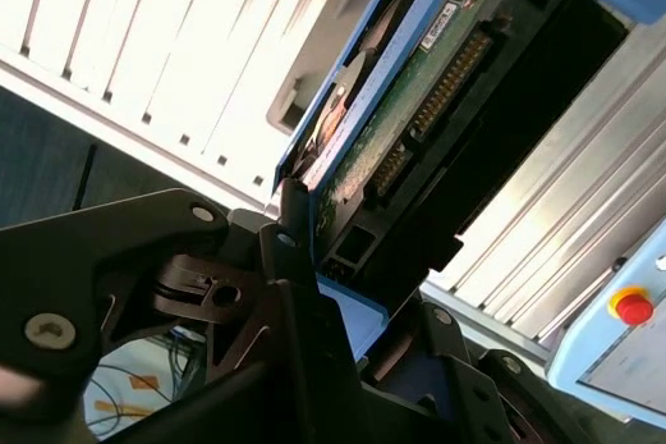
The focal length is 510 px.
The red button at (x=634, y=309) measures 0.028 meters across.
